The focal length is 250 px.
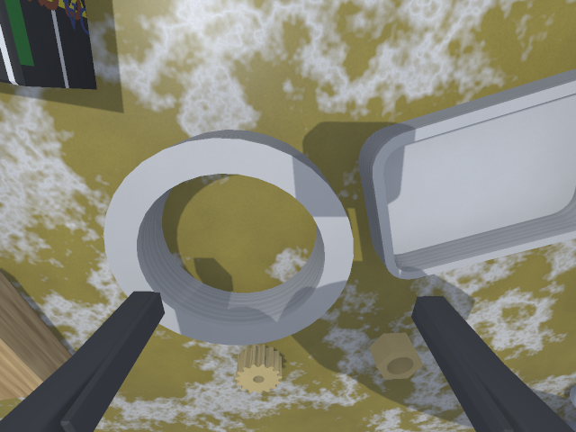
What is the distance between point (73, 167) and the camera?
10.7cm

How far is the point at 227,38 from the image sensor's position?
0.294 feet

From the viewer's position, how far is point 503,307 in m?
0.155

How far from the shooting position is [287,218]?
0.400ft

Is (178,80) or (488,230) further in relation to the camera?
(488,230)

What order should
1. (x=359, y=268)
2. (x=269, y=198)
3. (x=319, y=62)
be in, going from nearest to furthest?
(x=319, y=62) < (x=269, y=198) < (x=359, y=268)

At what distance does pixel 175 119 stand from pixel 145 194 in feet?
0.112

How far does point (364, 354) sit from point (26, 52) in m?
0.209

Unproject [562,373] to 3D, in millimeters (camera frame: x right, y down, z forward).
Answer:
(207, 118, 187)

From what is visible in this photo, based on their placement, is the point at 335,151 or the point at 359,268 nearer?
the point at 335,151

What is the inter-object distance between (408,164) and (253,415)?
21.3 centimetres

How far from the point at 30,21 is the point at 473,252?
0.178 meters

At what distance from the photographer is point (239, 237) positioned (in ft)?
0.411

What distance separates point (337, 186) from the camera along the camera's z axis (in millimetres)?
116

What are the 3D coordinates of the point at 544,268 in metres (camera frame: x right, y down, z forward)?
(0.147, 0.030, 0.143)

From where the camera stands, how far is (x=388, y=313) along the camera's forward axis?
15.3 centimetres

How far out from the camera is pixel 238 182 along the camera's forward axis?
0.113 meters
